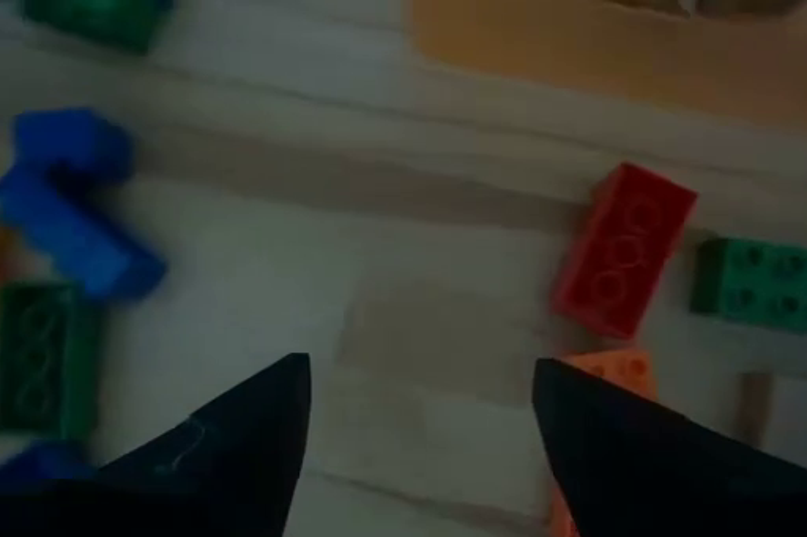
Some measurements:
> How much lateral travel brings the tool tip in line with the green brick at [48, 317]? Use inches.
Left 5.8 in
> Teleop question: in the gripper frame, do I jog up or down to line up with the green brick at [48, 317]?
Down
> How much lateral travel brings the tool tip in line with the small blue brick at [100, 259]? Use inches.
Left 4.7 in
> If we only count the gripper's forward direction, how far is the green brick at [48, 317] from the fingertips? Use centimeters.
Around 9.6 cm
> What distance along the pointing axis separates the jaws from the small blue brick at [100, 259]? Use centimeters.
Around 9.3 cm
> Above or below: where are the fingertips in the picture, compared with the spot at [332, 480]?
Above
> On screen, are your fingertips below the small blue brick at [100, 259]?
Yes
